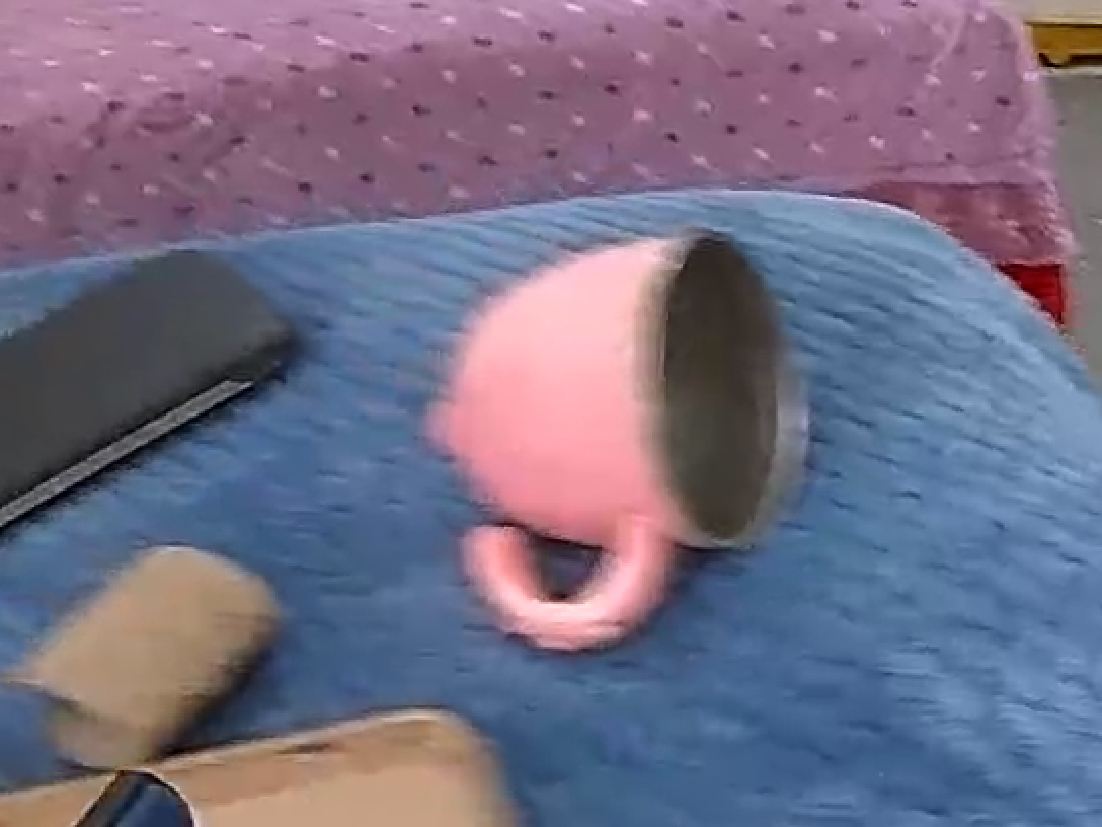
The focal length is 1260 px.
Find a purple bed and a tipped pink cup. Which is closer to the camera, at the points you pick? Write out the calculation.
Purple bed: pixel (195, 59), depth ~ 91.7 cm
Tipped pink cup: pixel (631, 424), depth ~ 27.6 cm
Depths: 27.6 < 91.7
Closer: tipped pink cup
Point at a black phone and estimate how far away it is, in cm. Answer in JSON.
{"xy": [63, 404], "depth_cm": 35.2}
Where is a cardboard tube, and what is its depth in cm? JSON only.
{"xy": [144, 657], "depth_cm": 25.2}
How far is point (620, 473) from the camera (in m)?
0.28
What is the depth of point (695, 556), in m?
0.31
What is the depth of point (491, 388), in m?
0.30
